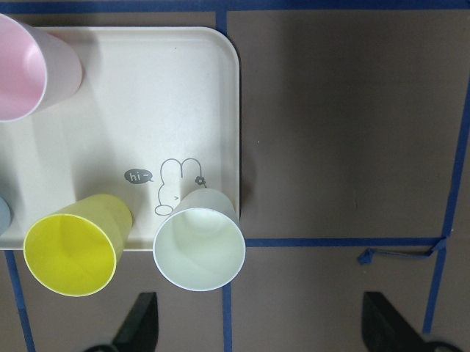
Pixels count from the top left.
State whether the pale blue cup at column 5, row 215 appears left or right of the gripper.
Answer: Going by the photo, left.
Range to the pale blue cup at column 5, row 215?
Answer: 34.7cm, roughly.
